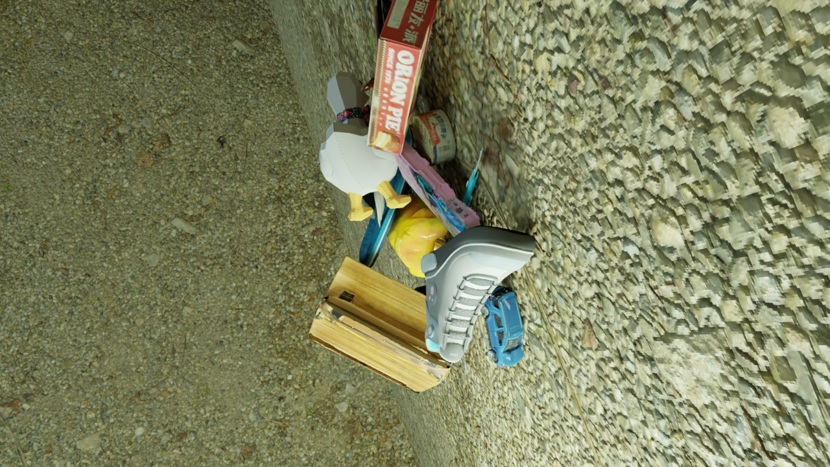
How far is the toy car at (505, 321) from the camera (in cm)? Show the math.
Edges: (498, 286), (508, 366)
Real size parallel to the image plane: about 11.7 cm
Size in pixels = sqrt((508 - 498)^2 + (366 - 286)^2) = 81 px
Focal length: about 600 px
Depth = focal length * real size / size in pixels = 600 * 11.7 / 81 = 86.7 cm
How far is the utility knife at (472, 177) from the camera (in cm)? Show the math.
Edges: (482, 148), (465, 204)
Real size parallel to the image plane: about 8.6 cm
Size in pixels = sqrt((482 - 465)^2 + (204 - 148)^2) = 59 px
Depth = focal length * real size / size in pixels = 600 * 8.6 / 59 = 87.5 cm
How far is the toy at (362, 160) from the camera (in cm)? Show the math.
Edges: (332, 76), (395, 209)
Real size parallel to the image plane: about 25.7 cm
Size in pixels = sqrt((395 - 332)^2 + (209 - 76)^2) = 147 px
Depth = focal length * real size / size in pixels = 600 * 25.7 / 147 = 104.9 cm
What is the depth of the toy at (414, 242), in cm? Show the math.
Edges: (415, 197), (423, 277)
Real size parallel to the image plane: about 15.5 cm
Size in pixels = sqrt((423 - 415)^2 + (277 - 197)^2) = 80 px
Depth = focal length * real size / size in pixels = 600 * 15.5 / 80 = 116.2 cm
